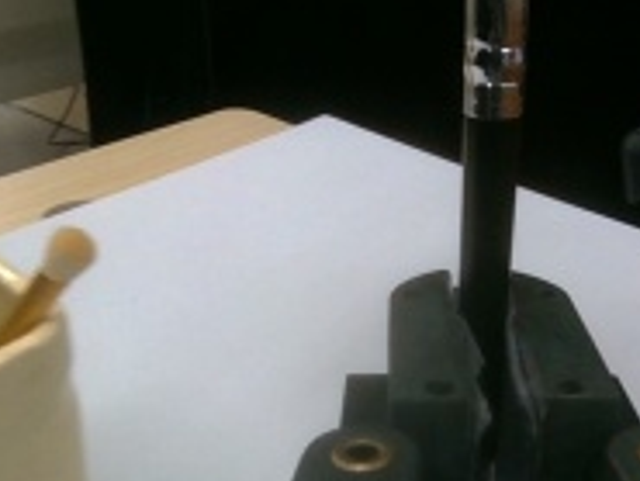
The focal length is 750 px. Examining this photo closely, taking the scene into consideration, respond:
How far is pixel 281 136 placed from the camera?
0.632m

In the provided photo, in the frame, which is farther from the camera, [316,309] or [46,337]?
[316,309]

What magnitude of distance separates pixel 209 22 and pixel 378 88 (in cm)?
41.1

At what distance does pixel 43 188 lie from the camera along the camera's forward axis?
0.552 m

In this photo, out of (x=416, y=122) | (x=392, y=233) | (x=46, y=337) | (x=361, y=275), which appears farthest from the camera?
(x=416, y=122)

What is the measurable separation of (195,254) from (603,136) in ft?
2.567

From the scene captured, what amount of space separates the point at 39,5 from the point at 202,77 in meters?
0.422

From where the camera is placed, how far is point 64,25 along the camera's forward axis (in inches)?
69.60

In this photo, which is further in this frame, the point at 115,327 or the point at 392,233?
the point at 392,233

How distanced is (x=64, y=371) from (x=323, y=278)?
0.246 metres

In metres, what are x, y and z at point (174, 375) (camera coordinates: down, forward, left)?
(0.064, 0.360, 0.067)

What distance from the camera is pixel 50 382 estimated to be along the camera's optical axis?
8.19 inches

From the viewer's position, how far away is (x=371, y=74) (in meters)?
1.281

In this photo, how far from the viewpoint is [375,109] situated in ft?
4.281

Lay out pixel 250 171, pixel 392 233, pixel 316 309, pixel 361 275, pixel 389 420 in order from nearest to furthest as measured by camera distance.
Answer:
1. pixel 389 420
2. pixel 316 309
3. pixel 361 275
4. pixel 392 233
5. pixel 250 171

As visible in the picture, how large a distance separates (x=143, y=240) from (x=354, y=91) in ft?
2.988

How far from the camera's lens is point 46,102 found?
2122 millimetres

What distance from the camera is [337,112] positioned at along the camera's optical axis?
4.493ft

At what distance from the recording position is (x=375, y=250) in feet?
1.574

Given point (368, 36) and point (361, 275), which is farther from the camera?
point (368, 36)

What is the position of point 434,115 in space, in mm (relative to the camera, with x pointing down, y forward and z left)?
(-202, 1224, -188)

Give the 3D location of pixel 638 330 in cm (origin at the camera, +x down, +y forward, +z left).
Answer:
(5.3, 42.6, -18.9)

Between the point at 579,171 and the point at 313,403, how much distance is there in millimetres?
852
